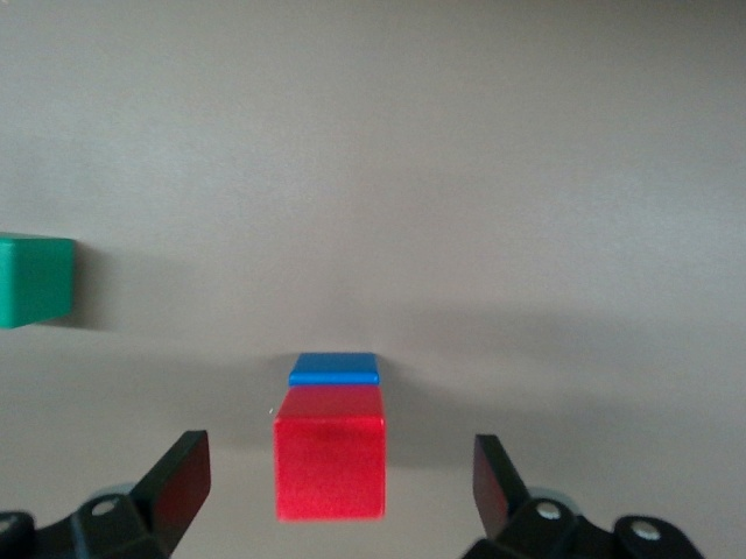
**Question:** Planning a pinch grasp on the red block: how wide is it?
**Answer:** To grasp the red block, the gripper must open about 5.0 centimeters.

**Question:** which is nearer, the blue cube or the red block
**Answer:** Between the blue cube and the red block, the one more in the foreground is the red block.

